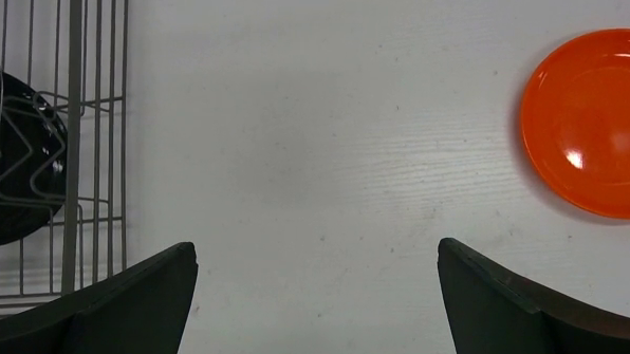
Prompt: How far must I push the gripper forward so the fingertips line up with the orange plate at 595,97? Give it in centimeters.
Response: 18.9 cm or so.

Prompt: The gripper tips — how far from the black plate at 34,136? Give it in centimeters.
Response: I'd put it at 30.9 cm.

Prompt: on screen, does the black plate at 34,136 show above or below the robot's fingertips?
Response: In the frame, the black plate at 34,136 is above the robot's fingertips.

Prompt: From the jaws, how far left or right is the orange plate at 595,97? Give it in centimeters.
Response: It's 21.7 cm right.

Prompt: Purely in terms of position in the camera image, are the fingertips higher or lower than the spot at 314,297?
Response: The fingertips are higher in the camera image.

